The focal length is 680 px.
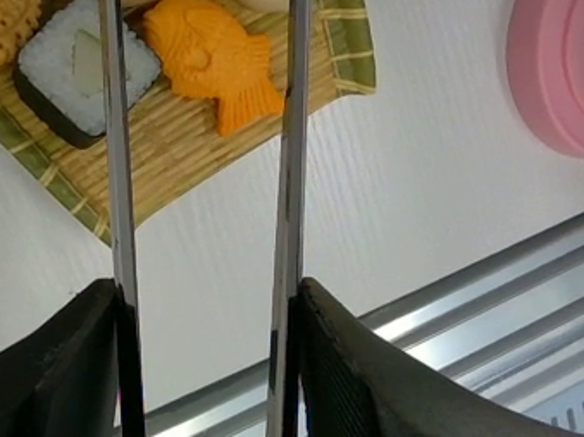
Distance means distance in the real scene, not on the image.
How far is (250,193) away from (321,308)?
0.181 metres

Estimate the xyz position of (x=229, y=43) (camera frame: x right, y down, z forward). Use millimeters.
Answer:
(-23, -65, 247)

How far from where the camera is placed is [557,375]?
0.399 m

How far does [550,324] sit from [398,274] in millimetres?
104

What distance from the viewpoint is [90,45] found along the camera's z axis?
0.224m

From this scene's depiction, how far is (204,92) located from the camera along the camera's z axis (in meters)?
0.250

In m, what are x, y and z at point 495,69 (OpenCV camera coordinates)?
(0.096, -0.071, 0.335)

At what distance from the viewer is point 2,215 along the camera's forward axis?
26.4cm

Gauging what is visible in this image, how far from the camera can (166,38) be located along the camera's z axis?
24.2 centimetres

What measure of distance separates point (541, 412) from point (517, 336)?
0.052m

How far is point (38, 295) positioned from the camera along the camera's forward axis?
27.8 centimetres

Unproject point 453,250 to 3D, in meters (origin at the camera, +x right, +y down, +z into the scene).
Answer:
(0.080, 0.016, 0.353)

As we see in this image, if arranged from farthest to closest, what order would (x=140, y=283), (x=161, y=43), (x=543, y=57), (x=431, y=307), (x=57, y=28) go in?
1. (x=431, y=307)
2. (x=543, y=57)
3. (x=140, y=283)
4. (x=161, y=43)
5. (x=57, y=28)

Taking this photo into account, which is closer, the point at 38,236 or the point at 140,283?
the point at 38,236

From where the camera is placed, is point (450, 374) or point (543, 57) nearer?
point (543, 57)

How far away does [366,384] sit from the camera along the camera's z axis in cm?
9.0

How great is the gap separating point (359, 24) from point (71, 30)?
0.367 feet

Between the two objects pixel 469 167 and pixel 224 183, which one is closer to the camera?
pixel 224 183

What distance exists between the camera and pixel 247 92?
0.255 metres

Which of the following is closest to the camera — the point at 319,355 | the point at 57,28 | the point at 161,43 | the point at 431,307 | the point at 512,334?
the point at 319,355

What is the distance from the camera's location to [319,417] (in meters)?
0.120

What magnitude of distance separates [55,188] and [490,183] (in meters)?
0.215
